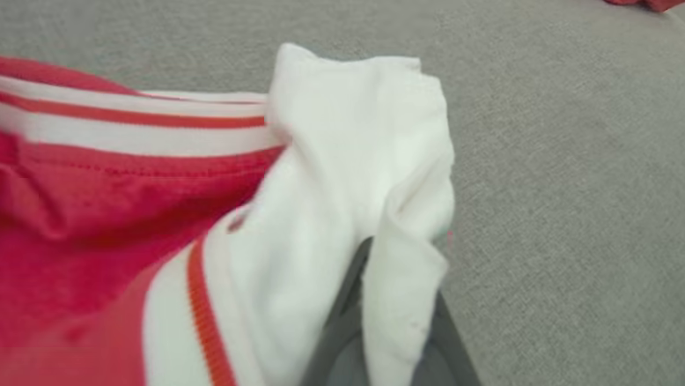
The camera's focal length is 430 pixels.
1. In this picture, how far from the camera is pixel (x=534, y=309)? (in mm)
159 mm
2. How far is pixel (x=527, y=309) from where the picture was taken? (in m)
0.158 m
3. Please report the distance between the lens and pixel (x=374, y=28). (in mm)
236 mm
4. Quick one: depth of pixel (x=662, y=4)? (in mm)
376 mm
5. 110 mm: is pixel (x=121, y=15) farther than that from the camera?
Yes
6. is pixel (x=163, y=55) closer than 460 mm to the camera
Yes
